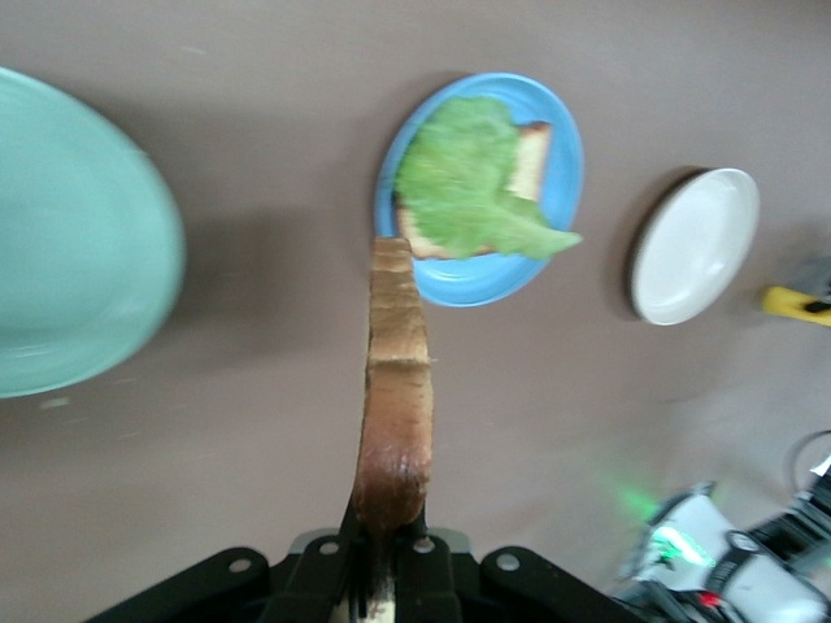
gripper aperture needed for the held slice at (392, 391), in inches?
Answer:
~0.7 inches
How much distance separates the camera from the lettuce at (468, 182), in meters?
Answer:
~0.387 meters
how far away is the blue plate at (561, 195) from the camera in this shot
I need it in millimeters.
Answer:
~473 millimeters
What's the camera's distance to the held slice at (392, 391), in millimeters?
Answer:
~135 millimeters
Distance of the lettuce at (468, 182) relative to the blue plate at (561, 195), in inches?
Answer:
~5.1 inches
